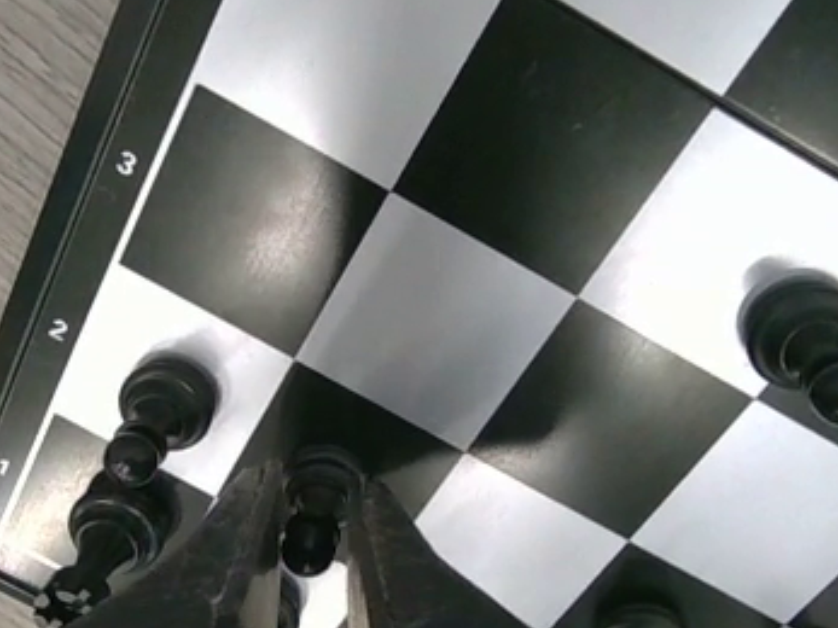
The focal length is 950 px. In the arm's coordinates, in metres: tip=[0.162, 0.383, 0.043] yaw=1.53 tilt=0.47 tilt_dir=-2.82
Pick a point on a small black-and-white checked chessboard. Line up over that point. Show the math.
Small black-and-white checked chessboard: pixel (498, 90)
Where the gripper would land: (309, 499)
Offset right in the picture ≈ 0.024 m
Offset up in the picture ≈ 0.062 m
Picture right, in the arm's axes = (cos(yaw), sin(yaw)) = (cos(1.53), sin(1.53)) = (0.041, 0.999)
Picture up, in the arm's axes = (-sin(yaw), cos(yaw)) = (-0.999, 0.041)
Move = offset right · picture right + offset up · picture up = 0.024 · (0.041, 0.999) + 0.062 · (-0.999, 0.041) = (-0.061, 0.027) m
Goal = tip + move = (0.162, 0.383) + (-0.061, 0.027) = (0.101, 0.410) m
Distance to move = √((-0.061)² + 0.027²) = 0.067 m
Lined up before the move (within 0.02 m)? 0.067 ≥ 0.02, so no
